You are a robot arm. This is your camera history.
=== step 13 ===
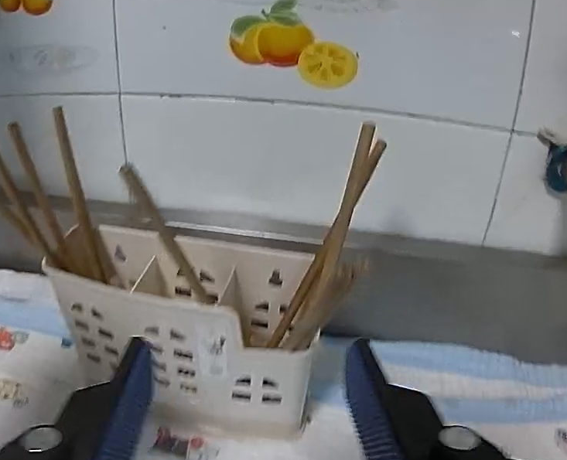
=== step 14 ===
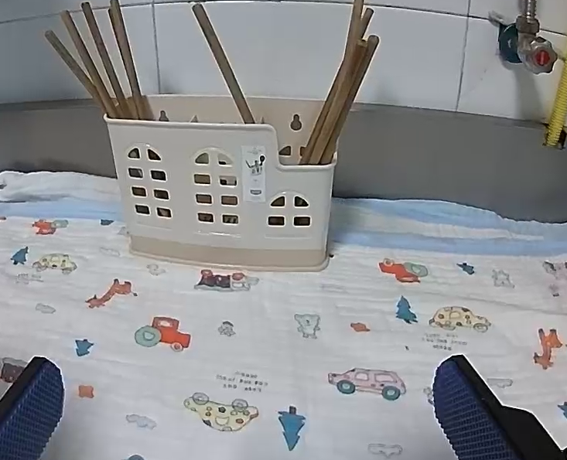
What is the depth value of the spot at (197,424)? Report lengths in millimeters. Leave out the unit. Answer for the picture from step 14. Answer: 297
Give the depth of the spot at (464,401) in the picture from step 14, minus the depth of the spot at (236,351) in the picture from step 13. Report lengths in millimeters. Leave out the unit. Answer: -203
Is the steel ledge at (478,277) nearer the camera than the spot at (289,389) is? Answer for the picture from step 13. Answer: nope
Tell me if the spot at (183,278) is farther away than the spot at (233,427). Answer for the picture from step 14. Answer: yep
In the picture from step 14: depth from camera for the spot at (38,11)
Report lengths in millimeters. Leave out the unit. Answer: 455
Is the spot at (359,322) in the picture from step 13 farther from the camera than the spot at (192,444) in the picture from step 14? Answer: yep
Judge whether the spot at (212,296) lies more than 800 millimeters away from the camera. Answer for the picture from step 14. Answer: nope
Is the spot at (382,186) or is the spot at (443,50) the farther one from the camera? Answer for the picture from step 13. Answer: spot at (382,186)
